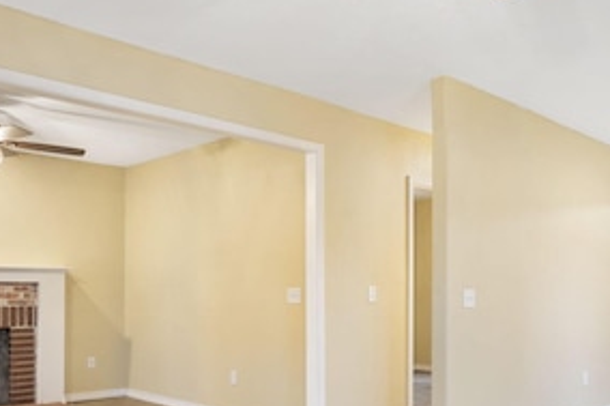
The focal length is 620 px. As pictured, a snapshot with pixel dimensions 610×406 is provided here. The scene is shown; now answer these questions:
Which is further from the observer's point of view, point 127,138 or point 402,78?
point 127,138

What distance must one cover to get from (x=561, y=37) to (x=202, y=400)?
456 cm

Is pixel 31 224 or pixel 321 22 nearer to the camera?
pixel 321 22

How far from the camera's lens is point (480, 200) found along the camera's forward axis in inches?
161

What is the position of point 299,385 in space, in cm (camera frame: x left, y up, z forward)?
(3, -150, 495)

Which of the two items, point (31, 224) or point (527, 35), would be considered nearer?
point (527, 35)

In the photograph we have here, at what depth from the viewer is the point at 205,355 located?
6.04 metres

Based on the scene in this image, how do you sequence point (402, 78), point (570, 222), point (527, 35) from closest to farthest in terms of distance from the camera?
point (527, 35)
point (402, 78)
point (570, 222)

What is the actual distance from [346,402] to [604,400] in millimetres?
2463

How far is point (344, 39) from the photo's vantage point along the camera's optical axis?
3.54 metres

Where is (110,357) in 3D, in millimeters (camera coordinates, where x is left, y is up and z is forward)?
(2104, -1761, 7198)

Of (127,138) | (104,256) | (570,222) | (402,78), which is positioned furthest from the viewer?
(104,256)

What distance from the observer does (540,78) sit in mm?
3912

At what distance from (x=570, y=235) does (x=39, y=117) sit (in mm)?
4367

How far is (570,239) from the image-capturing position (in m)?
4.86

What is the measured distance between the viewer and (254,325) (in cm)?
550

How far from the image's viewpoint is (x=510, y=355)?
13.6 feet

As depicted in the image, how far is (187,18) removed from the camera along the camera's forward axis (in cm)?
345

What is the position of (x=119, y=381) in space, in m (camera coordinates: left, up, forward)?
(2.03, -2.04, 7.21)

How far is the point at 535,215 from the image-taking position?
453 centimetres

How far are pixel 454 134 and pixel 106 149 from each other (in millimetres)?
3875

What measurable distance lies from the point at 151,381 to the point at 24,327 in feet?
4.29

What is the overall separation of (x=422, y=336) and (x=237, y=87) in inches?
222
